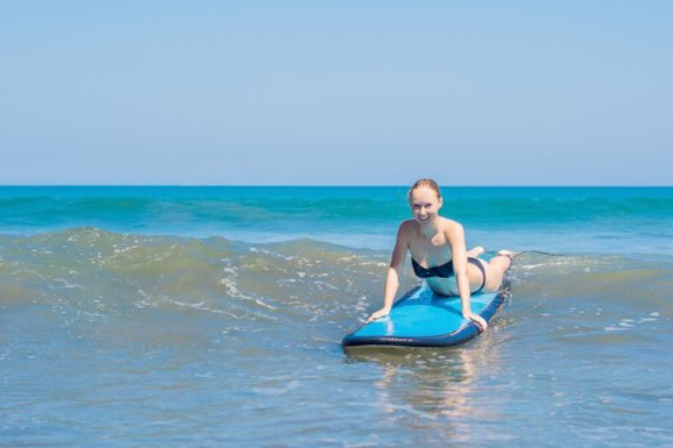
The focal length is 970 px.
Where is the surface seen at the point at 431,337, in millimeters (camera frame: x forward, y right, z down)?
(7438, 732, 874)

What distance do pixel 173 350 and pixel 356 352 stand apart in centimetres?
148

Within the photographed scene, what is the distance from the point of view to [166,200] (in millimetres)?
37332

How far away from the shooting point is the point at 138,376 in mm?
6697

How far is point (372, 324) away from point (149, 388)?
7.03 ft

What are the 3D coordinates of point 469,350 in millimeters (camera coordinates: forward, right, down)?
(7567, 1046, 998)

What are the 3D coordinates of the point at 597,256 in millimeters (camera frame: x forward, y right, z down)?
(14975, 4082, 512)

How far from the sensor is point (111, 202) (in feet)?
120

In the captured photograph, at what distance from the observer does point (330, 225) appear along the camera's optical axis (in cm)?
3183

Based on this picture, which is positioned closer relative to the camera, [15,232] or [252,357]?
[252,357]

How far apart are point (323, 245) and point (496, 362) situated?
8921mm

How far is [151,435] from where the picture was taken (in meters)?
5.10

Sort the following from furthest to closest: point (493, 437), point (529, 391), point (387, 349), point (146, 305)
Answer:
point (146, 305) → point (387, 349) → point (529, 391) → point (493, 437)

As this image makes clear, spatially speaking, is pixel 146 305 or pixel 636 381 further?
pixel 146 305

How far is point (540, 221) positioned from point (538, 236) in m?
6.23

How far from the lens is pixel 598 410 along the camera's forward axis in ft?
18.1

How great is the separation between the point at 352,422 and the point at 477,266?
4.32m

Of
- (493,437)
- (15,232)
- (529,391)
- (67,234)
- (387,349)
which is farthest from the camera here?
(15,232)

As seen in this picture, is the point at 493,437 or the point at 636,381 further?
the point at 636,381

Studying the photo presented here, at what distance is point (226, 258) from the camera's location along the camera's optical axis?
1322 cm

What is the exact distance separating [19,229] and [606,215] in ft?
64.6

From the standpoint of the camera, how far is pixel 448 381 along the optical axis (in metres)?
6.38

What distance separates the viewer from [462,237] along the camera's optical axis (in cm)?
829
